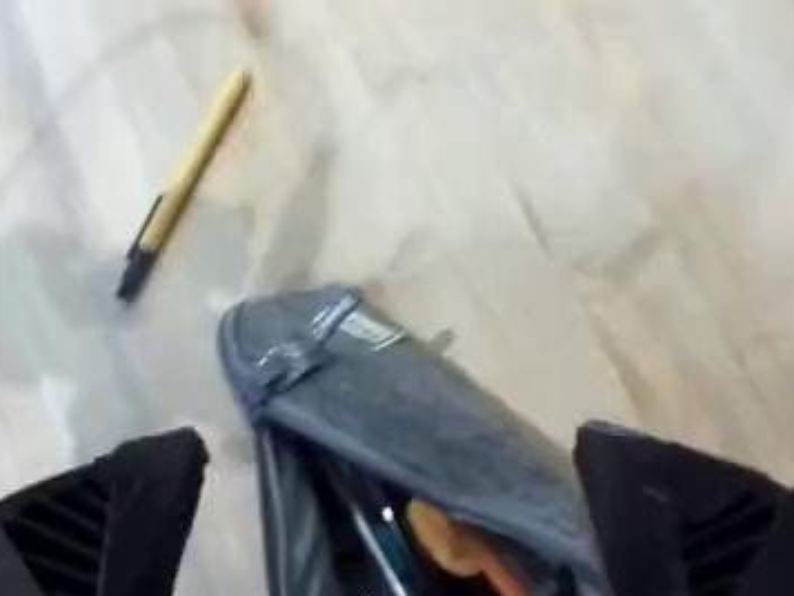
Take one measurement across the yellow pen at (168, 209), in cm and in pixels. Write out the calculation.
True size ≈ 14.8 cm
Endpoints: (119, 299), (245, 69)
Apparent size = √((245 - 119)² + (299 - 69)²) = 262 px
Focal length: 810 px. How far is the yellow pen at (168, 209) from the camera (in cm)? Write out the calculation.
Depth = focal length · true size / apparent size = 810 · 14.8 / 262 = 45.8 cm
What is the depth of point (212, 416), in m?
0.445
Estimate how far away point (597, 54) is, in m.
0.371
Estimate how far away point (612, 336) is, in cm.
35.9
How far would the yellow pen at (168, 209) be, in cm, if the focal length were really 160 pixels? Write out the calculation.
Depth = focal length · true size / apparent size = 160 · 14.8 / 262 = 9.0 cm
